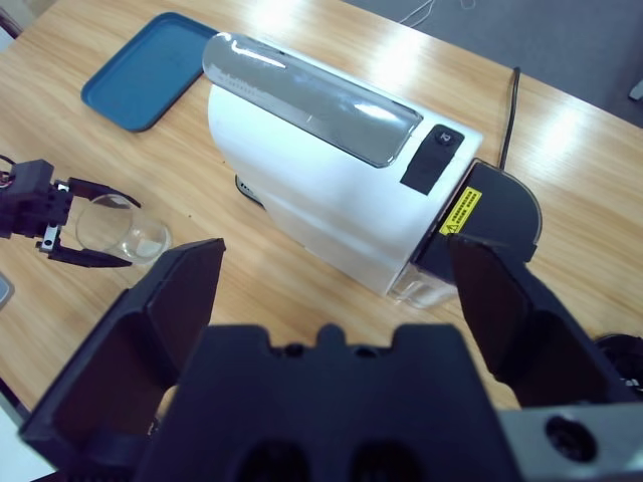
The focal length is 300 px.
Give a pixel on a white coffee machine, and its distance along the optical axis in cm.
323,181, 20.9 cm
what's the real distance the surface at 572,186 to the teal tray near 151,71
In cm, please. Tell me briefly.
Estimated: 68.2 cm.
